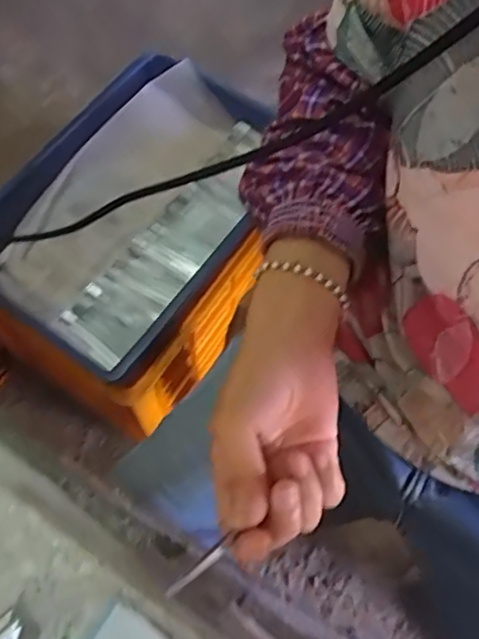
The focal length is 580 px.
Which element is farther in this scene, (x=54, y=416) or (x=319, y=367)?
(x=54, y=416)

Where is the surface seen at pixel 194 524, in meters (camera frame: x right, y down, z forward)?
(-0.036, 0.162, 0.455)

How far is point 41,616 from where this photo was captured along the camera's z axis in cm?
28.4

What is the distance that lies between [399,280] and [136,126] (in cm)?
52.4

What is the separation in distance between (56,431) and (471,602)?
2.179 feet

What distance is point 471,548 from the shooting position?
18.24 inches

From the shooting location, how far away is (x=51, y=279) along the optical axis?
0.750 metres

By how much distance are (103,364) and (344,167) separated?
427 millimetres

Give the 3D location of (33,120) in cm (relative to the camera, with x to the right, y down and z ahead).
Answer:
(-44.3, -42.8, 121.3)

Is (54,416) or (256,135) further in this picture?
(54,416)

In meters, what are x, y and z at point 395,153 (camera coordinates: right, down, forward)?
(0.088, -0.094, 0.329)

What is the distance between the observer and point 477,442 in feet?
1.355

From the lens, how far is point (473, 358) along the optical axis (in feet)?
1.236

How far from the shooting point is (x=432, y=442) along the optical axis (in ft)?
1.401

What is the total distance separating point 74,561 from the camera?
0.972 feet

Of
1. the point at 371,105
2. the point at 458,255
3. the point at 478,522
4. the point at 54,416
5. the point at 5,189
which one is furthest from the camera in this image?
the point at 54,416

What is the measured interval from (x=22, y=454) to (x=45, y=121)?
41.02 inches

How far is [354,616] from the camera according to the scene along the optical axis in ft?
2.758

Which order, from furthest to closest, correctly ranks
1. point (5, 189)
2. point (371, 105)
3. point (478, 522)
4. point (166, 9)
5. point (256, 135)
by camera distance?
point (166, 9) → point (256, 135) → point (5, 189) → point (478, 522) → point (371, 105)

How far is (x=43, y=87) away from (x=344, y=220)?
1.147m

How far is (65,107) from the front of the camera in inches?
49.15

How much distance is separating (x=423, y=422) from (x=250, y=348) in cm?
18.3

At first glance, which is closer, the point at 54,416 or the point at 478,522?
the point at 478,522
